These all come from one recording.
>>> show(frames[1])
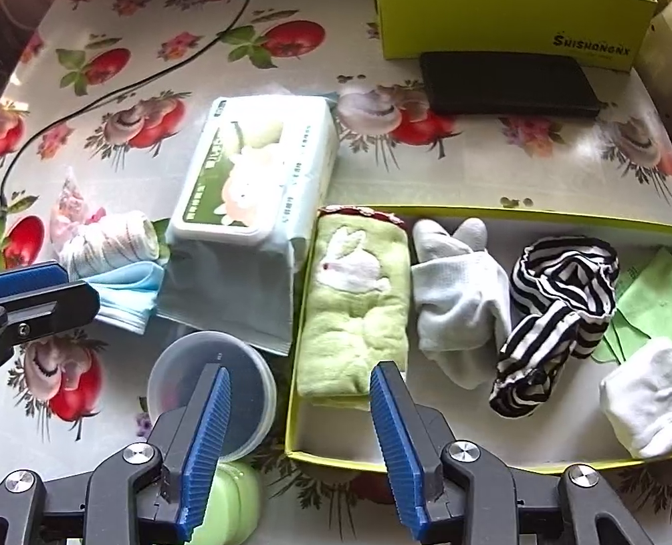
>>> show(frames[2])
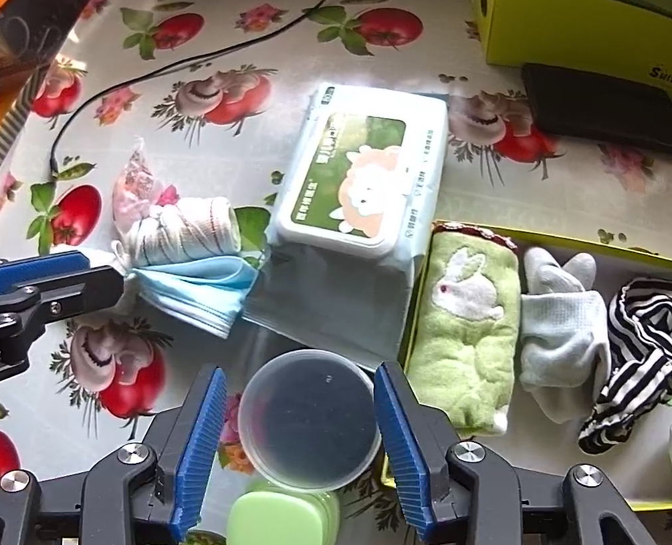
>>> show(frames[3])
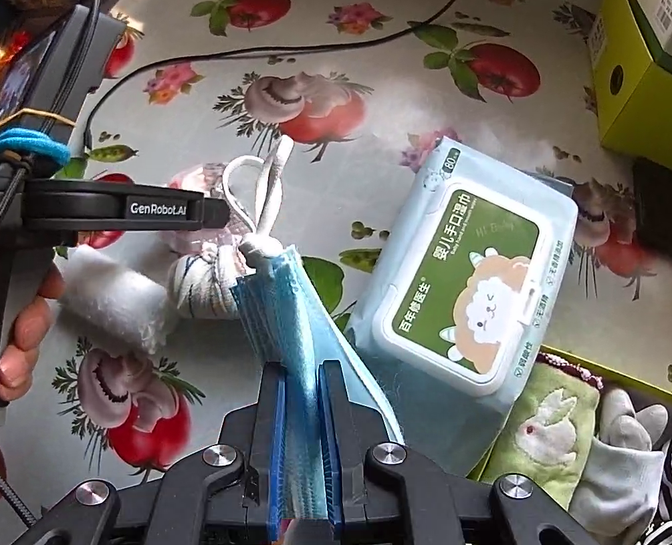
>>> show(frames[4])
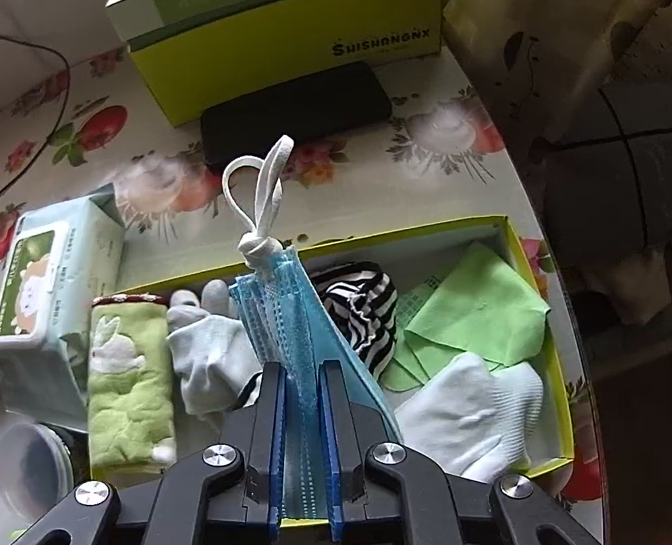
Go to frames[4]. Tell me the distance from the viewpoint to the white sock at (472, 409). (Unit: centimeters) 19.5
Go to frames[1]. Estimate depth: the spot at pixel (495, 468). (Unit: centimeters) 7.5
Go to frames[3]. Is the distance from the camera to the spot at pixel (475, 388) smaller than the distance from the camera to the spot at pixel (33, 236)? no
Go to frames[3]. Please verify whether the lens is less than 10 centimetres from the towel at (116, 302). no
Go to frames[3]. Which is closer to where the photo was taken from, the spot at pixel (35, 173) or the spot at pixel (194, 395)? spot at pixel (35, 173)
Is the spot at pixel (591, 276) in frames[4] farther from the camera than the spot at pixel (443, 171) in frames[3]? yes
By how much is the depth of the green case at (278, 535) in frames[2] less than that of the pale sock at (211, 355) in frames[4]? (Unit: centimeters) 3.8
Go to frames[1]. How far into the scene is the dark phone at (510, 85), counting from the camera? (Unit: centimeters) 31.0
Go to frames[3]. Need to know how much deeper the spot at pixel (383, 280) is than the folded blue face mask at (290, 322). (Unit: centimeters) 7.4
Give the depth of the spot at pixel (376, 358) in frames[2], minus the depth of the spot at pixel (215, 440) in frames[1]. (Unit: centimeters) 12.7
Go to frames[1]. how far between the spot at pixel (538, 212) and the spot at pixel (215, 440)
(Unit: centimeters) 22.9
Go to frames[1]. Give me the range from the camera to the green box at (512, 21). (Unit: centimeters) 29.3
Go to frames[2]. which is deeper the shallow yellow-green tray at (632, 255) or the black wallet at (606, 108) black wallet
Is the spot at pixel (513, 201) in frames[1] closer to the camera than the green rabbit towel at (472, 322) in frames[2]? no
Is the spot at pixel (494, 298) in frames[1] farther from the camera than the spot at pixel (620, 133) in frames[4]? no
